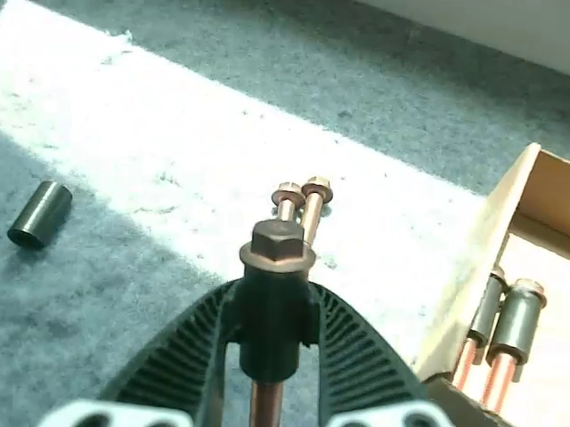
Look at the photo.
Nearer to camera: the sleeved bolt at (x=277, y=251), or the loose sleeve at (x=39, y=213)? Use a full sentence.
Comparing the sleeved bolt at (x=277, y=251) with the loose sleeve at (x=39, y=213), the nearer to the camera is the sleeved bolt.
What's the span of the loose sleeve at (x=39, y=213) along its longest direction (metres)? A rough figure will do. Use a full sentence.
Along its longest axis, the loose sleeve at (x=39, y=213) measures 0.04 metres.
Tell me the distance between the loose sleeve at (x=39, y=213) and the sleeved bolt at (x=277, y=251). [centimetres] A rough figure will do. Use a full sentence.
As the crow flies, the loose sleeve at (x=39, y=213) to the sleeved bolt at (x=277, y=251) is 17 centimetres.
